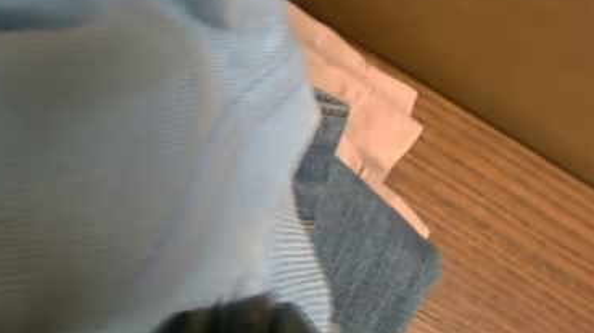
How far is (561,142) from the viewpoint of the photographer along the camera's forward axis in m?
0.257

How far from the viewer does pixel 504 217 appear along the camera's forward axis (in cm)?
26.1

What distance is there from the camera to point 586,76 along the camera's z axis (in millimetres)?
212

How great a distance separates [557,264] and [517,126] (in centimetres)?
6.8

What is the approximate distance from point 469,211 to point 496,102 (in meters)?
0.052

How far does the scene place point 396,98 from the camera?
9.52 inches

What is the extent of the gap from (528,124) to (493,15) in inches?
2.78

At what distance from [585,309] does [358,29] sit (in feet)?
0.551

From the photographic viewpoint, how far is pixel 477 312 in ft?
0.806

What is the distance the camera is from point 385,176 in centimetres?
23.2

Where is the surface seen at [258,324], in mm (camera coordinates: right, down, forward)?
(-6, 24, 80)

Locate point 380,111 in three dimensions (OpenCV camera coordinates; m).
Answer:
(0.035, -0.024, 0.228)

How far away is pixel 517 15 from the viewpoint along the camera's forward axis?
20.1cm

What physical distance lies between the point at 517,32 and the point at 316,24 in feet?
0.272

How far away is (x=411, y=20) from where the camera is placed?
0.753 feet

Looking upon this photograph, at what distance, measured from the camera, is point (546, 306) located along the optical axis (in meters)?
0.256

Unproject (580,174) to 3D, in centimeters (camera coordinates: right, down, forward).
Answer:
(13.7, 0.3, 27.2)

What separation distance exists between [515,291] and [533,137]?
7.3 cm
